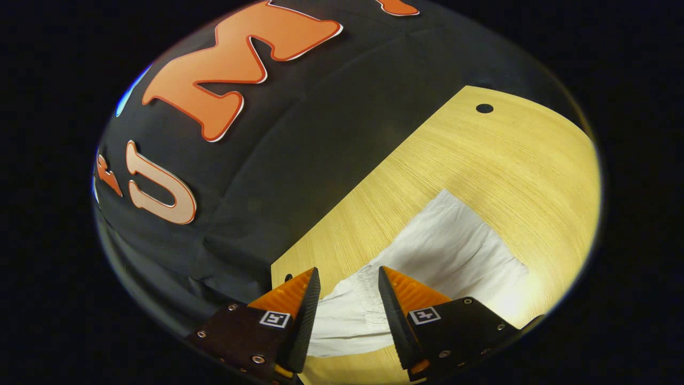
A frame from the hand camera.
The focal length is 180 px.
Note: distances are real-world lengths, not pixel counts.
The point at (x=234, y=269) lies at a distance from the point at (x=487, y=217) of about 879 mm.
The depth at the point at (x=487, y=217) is 224 mm.
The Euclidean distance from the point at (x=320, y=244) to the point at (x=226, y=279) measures 552 mm.
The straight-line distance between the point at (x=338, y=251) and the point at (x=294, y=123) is 381 mm.
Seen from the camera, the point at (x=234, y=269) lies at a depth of 580 mm.
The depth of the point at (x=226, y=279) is 574 mm.
